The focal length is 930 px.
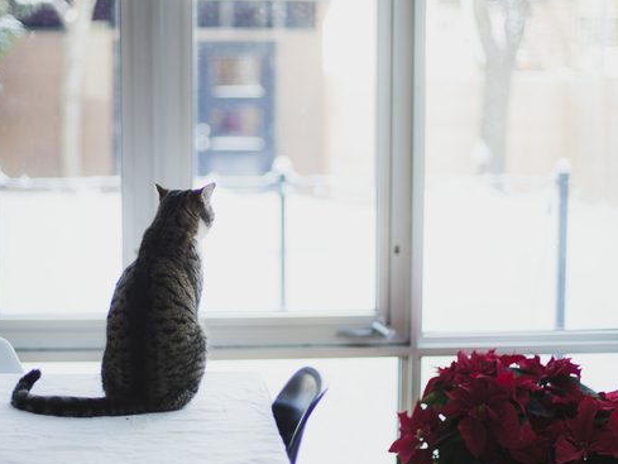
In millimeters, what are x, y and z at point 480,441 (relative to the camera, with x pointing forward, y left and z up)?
(1759, -319, -390)

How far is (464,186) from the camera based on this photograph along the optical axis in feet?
9.86

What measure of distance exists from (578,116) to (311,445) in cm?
136

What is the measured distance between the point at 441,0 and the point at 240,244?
0.99 m

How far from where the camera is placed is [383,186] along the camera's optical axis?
2952 mm

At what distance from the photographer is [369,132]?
2959mm

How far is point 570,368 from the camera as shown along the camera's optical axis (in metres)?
1.93

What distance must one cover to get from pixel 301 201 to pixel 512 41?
84 cm

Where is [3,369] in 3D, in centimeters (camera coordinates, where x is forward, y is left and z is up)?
(243, 81, -36)

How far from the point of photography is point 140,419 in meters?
1.98

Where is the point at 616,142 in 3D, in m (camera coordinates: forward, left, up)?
(3.05, -0.99, 0.29)

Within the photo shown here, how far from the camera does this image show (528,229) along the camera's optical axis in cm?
306

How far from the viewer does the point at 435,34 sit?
2932 millimetres

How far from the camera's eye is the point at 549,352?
118 inches

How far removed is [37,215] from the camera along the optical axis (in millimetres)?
2879

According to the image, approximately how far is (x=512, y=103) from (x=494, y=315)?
683mm

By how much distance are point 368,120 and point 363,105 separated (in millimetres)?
50

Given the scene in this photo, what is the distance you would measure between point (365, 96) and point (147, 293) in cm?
118
